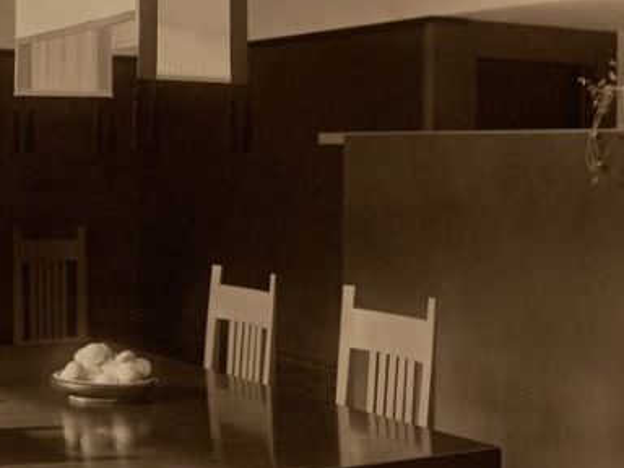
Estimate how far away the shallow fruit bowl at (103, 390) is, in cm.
354.3
